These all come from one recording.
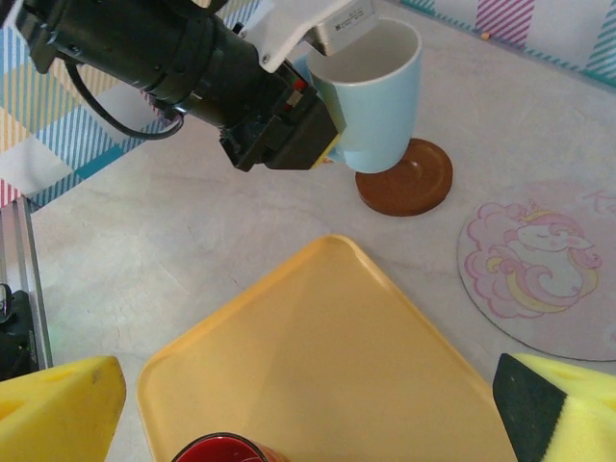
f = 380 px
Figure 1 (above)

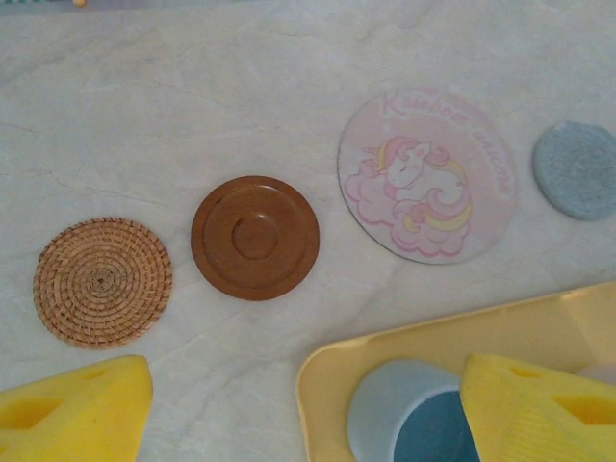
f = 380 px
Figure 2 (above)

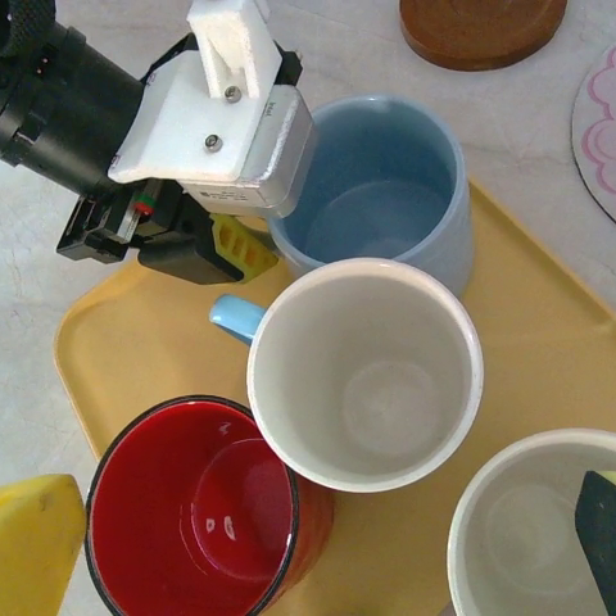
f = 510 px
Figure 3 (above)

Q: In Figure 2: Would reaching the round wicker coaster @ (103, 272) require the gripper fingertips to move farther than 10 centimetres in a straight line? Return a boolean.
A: True
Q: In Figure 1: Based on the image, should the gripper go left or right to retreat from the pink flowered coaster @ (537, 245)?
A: Left.
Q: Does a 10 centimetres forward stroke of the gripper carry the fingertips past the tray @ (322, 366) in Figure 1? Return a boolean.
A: False
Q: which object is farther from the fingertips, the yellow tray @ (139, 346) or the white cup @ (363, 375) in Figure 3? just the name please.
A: The yellow tray.
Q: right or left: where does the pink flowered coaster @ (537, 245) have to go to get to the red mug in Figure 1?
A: Left.
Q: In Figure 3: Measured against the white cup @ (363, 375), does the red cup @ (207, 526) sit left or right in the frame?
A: Left.
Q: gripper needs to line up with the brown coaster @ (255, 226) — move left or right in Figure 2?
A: Left.
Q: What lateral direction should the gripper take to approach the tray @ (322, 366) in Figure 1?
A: Right.
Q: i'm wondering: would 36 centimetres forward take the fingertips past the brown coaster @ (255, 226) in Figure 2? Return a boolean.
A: True
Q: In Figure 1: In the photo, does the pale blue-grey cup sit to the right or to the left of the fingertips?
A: Right.
